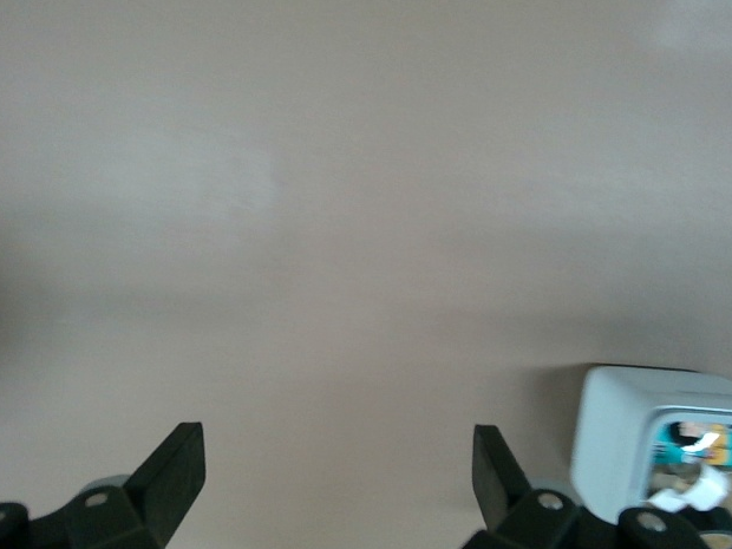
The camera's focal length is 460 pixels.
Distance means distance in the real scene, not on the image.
The point at (x=108, y=139) and the point at (x=472, y=235) sit about 37 centimetres from each other.
The distance from the point at (x=57, y=402) to the point at (x=268, y=30) is 45 centimetres.
The z-distance from the camera to the point at (x=108, y=139) is 45 centimetres.
Measured from the camera, the point at (x=400, y=174) is 45 centimetres away.
The point at (x=268, y=30) sits 43 centimetres from the camera.
The direct distance between the point at (x=400, y=174) and the point at (x=550, y=450) works out to 33 centimetres.
